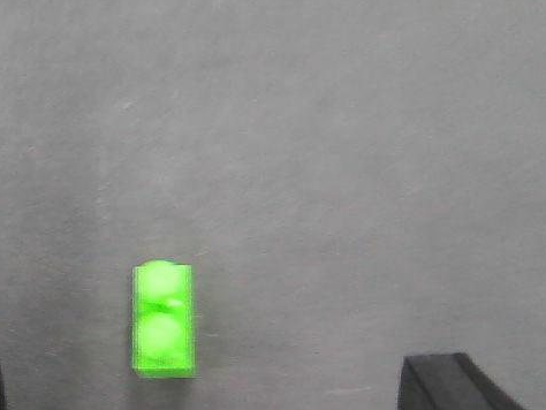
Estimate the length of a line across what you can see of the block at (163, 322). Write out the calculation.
True span: about 7.0 cm
Edges: (163, 259), (163, 377)
Apparent span = 377 - 259 = 118 px
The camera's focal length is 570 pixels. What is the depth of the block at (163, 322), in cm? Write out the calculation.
Depth = focal length * true span / apparent span = 570 * 7.0 / 118 = 33.8 cm
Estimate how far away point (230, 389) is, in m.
0.351
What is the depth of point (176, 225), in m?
0.398
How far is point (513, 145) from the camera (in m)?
0.417
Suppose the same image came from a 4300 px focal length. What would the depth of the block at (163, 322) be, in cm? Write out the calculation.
Depth = focal length * true span / apparent span = 4300 * 7.0 / 118 = 255.1 cm
